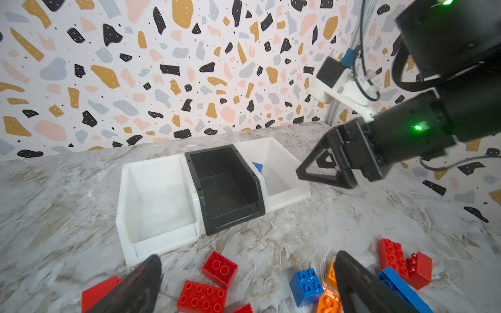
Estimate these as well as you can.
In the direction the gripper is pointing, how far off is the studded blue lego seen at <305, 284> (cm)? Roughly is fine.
9cm

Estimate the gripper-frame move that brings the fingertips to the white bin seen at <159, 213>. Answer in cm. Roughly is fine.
left 18cm, down 16cm and forward 23cm

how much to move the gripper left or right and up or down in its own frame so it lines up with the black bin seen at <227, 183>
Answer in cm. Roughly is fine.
left 5cm and down 15cm

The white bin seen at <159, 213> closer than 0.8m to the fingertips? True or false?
true

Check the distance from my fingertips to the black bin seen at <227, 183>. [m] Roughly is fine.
0.36m

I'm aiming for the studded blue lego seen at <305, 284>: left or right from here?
right

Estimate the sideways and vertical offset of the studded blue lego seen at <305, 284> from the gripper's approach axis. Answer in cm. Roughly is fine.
right 9cm and down 17cm

